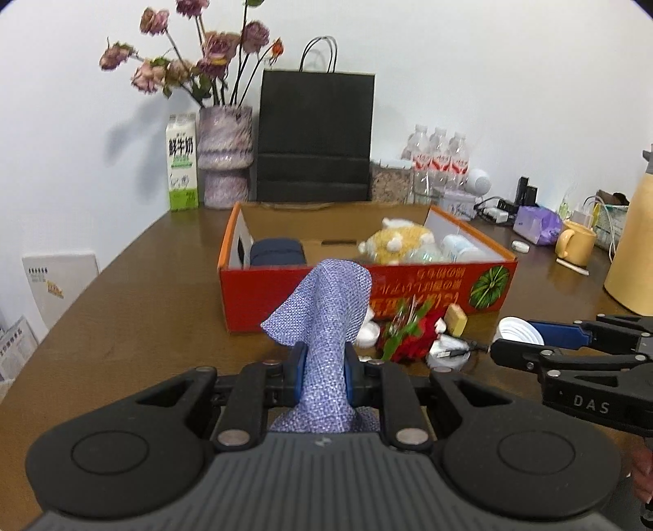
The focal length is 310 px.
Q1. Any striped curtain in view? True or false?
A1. false

Q2. the black paper bag vs the spot at (114, 345), which is further away
A2. black paper bag

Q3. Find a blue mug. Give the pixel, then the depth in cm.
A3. not in the image

Q4. What is the distance between the spot at (303, 188) and the red cardboard box seen at (429, 286), measured point to point in cm? Leave out the unit.
A4. 46.3

Q5. Quick one: depth of the plush toy in cm? Leave out the unit.
A5. 39.6

